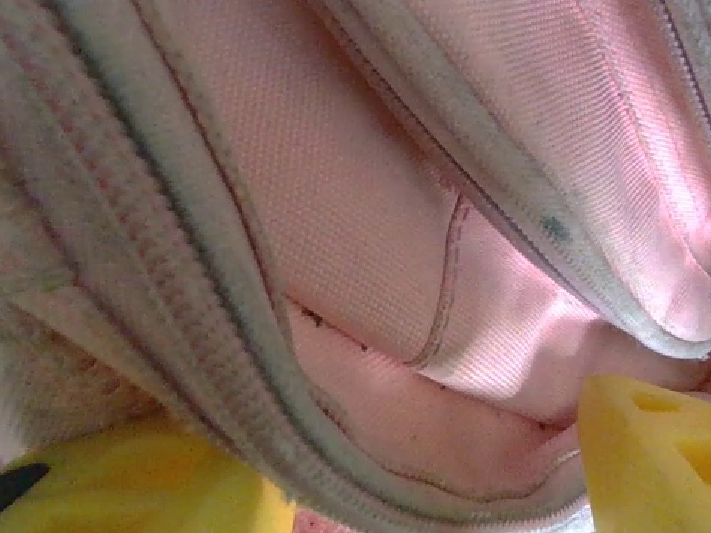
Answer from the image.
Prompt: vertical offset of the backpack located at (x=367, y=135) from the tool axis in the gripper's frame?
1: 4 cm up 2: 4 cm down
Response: 1

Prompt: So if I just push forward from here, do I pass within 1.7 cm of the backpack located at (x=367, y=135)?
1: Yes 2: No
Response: 2

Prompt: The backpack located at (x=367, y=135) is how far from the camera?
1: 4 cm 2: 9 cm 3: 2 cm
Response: 2

